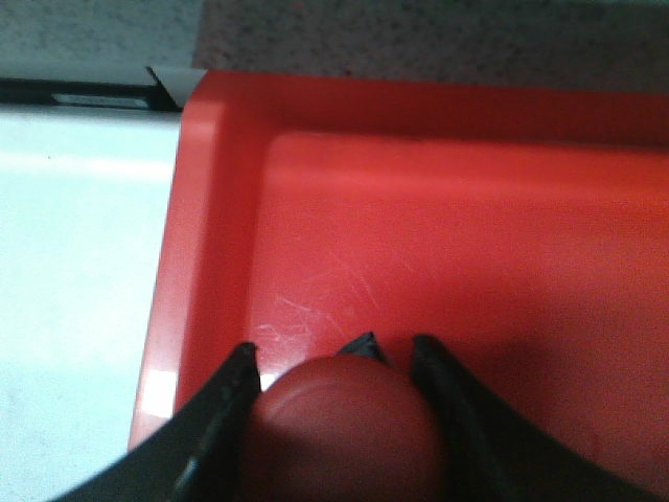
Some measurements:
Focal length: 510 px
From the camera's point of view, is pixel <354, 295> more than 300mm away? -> nope
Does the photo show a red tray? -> yep
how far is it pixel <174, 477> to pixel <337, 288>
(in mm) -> ~118mm
